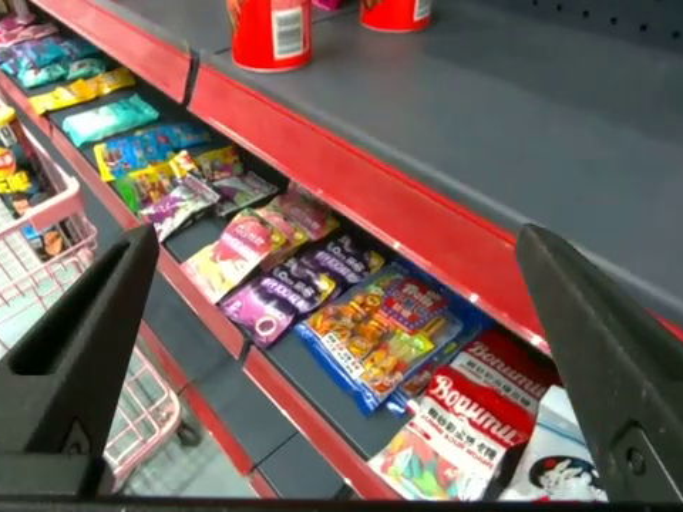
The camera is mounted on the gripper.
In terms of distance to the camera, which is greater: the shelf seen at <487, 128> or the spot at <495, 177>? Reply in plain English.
Of the shelf seen at <487, 128> and the spot at <495, 177>, the one farther from the camera is the shelf seen at <487, 128>.
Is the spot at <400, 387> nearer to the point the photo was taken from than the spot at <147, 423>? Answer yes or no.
yes
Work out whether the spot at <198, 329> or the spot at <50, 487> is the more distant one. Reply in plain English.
Of the spot at <198, 329> and the spot at <50, 487>, the one sitting further away is the spot at <198, 329>.
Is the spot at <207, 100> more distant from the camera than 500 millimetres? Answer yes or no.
no
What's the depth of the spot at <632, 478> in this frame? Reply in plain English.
The spot at <632, 478> has a depth from the camera of 85 millimetres.
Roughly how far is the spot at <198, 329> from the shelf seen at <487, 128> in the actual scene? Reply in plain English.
The distance from the spot at <198, 329> to the shelf seen at <487, 128> is 1025 millimetres.
